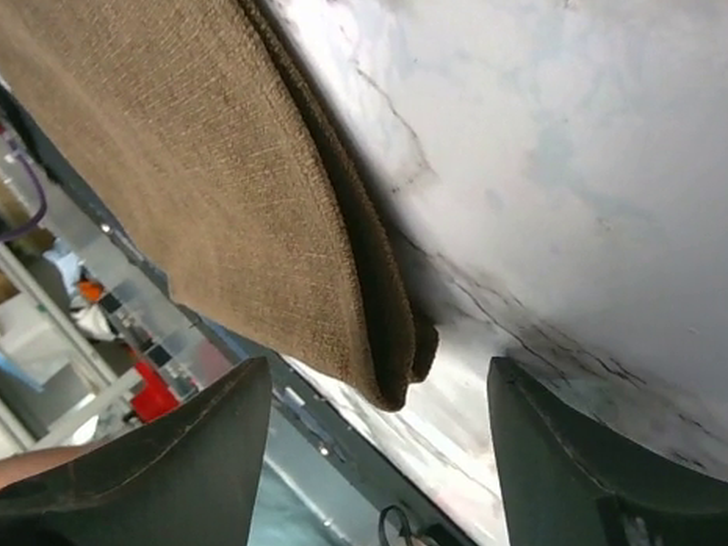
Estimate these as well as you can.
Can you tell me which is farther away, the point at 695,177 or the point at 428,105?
point at 428,105
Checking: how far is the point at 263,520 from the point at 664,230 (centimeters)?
102.6
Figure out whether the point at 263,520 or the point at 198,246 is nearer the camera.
point at 198,246
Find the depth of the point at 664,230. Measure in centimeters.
8.3
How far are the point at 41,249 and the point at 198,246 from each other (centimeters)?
255.2
